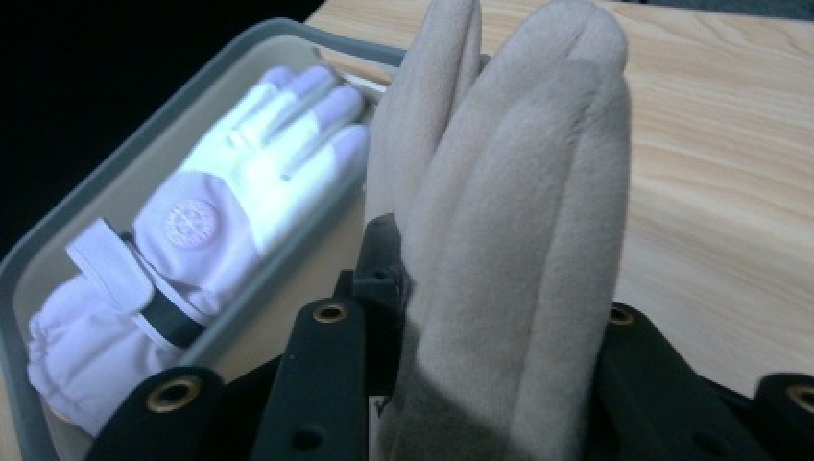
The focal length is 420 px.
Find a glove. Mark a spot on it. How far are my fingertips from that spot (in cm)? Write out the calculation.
Where the fingertips would meet: pixel (439, 254), depth ≈ 11.2 cm
Glove: pixel (118, 323), depth ≈ 22.5 cm
Ahead = object depth - fingertip depth = 22.5 - 11.2 = 11.3 cm
Right of the fingertips ≈ -16.5 cm
Down from the fingertips ≈ 4.4 cm
Distance = sqrt(ahead^2 + right^2 + down^2) = sqrt(11.3^2 + (-16.5)^2 + 4.4^2) = 20.5 cm
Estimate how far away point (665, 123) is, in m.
0.26
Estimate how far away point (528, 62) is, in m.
0.07
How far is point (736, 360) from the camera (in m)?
0.19
